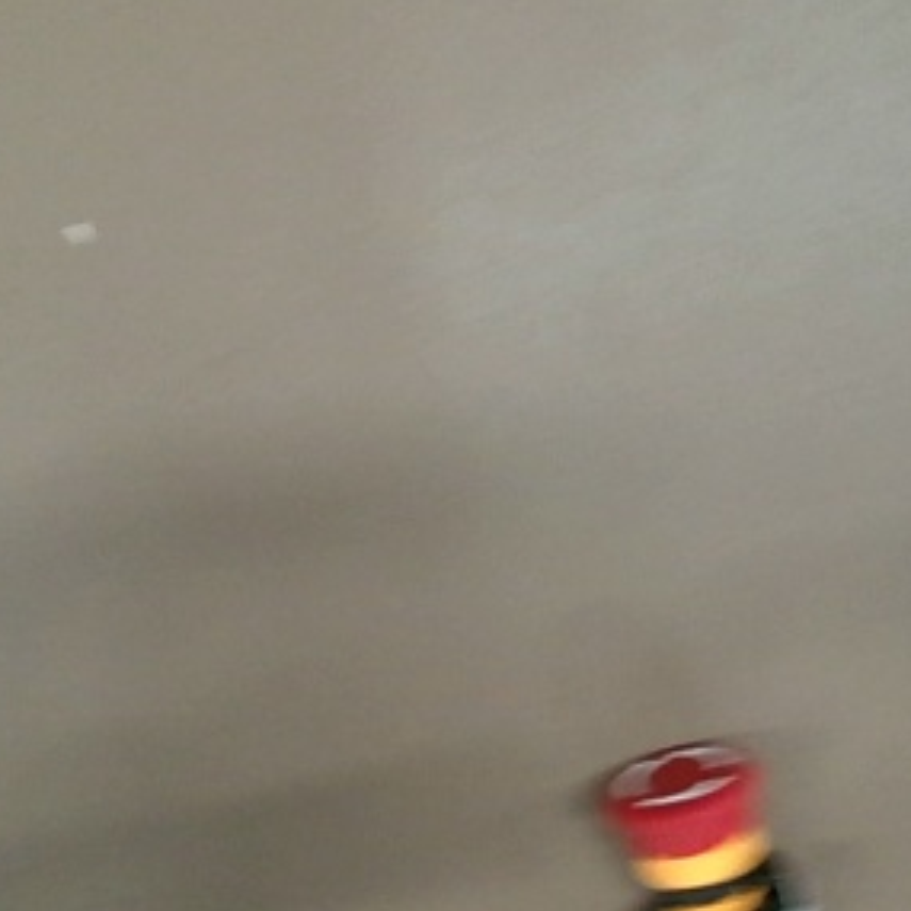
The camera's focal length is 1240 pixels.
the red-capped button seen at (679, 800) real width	3.8 cm
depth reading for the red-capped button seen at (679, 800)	30.2 cm
